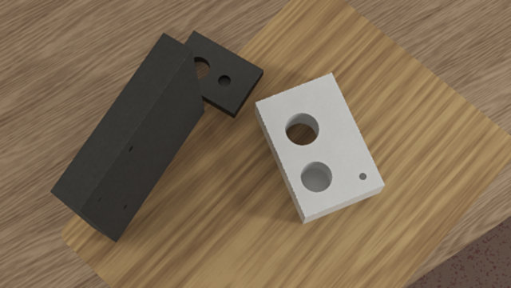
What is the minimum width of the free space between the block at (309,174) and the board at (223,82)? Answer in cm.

1.7 centimetres

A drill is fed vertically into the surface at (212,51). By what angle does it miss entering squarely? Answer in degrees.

0 deg

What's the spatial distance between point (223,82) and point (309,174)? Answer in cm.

15.4 centimetres

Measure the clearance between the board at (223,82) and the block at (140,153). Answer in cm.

1.0 centimetres

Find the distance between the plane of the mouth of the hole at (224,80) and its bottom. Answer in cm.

0.9 centimetres

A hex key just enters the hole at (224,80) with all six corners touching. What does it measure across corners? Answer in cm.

1.5 centimetres

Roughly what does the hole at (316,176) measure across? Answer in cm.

3.6 centimetres

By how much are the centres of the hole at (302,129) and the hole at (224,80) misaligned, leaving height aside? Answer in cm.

11.3 centimetres

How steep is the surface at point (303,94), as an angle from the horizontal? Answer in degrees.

0 deg

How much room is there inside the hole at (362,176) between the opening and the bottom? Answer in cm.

0.7 centimetres

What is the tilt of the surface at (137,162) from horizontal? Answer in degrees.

90 deg

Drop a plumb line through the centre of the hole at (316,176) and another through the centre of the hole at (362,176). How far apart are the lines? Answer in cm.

5.2 centimetres

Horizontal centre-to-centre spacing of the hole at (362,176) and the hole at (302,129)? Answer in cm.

8.7 centimetres

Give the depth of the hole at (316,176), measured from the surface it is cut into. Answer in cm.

3.1 centimetres

